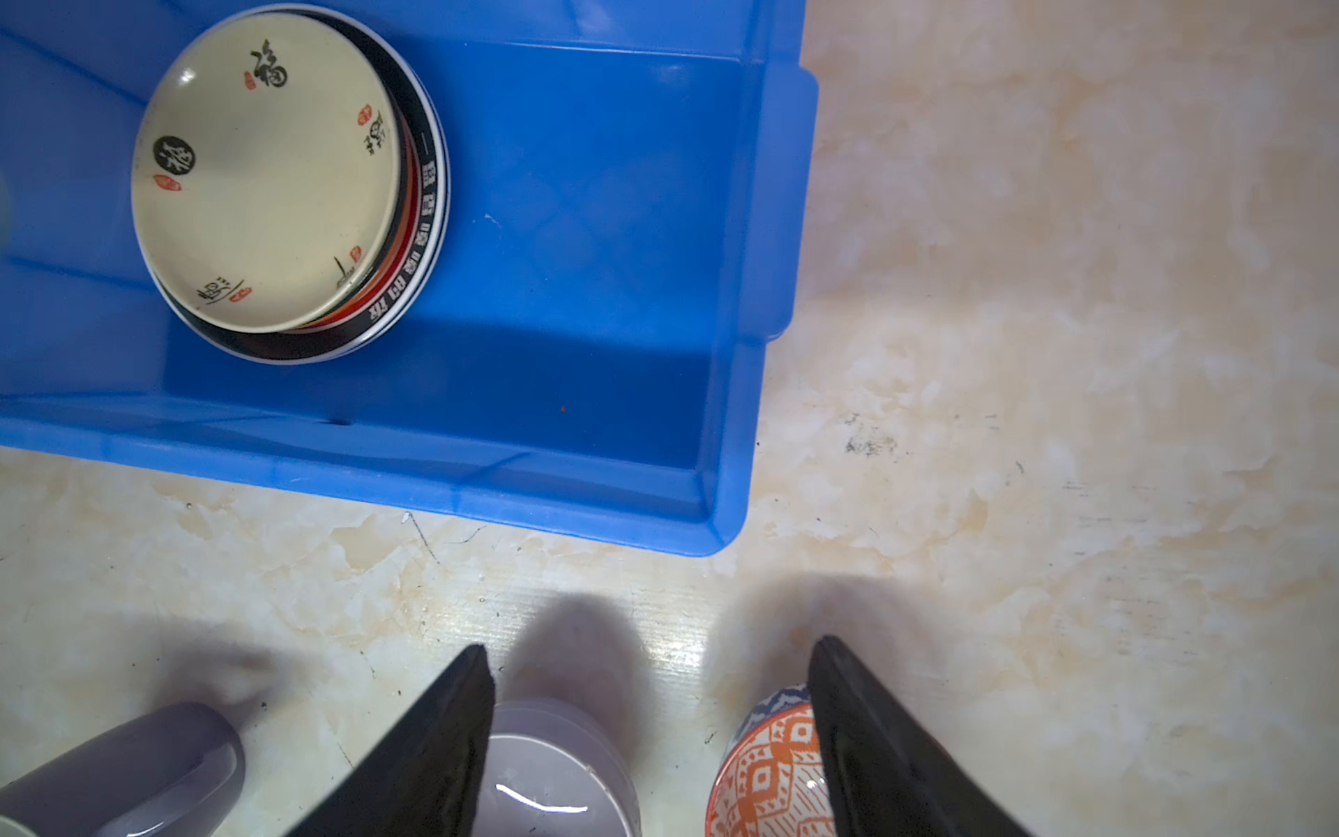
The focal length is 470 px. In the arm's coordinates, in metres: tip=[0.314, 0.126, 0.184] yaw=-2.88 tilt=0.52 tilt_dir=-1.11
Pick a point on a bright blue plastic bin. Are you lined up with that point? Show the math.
Bright blue plastic bin: at (551, 402)
Going straight down, the gripper lands at: (671, 556)
Offset right in the picture ≈ -0.075 m
Offset up in the picture ≈ 0.056 m
Picture right, in the arm's axes = (cos(yaw), sin(yaw)) = (cos(-2.88), sin(-2.88)) = (-0.966, -0.259)
Picture up, in the arm's axes = (-sin(yaw), cos(yaw)) = (0.259, -0.966)
Move = offset right × picture right + offset up × picture up = -0.075 × (-0.966, -0.259) + 0.056 × (0.259, -0.966) = (0.087, -0.035) m
Target = tip + move = (0.314, 0.126) + (0.087, -0.035) = (0.401, 0.091) m
Distance to move = √(0.087² + (-0.035)²) = 0.094 m
Lined up (within 0.02 m)? 0.094 ≥ 0.02, so no
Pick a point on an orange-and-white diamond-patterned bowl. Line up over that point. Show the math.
Orange-and-white diamond-patterned bowl: at (769, 792)
Going straight down, the gripper lands at: (671, 556)
Offset right in the picture ≈ 0.047 m
Offset up in the picture ≈ -0.139 m
Picture right, in the arm's axes = (cos(yaw), sin(yaw)) = (cos(-2.88), sin(-2.88)) = (-0.966, -0.259)
Picture up, in the arm's axes = (-sin(yaw), cos(yaw)) = (0.259, -0.966)
Move = offset right × picture right + offset up × picture up = 0.047 × (-0.966, -0.259) + (-0.139) × (0.259, -0.966) = (-0.081, 0.122) m
Target = tip + move = (0.314, 0.126) + (-0.081, 0.122) = (0.233, 0.248) m
Distance to move = √((-0.081)² + 0.122²) = 0.146 m
Already lined up (within 0.02 m)? 0.146 ≥ 0.02, so no
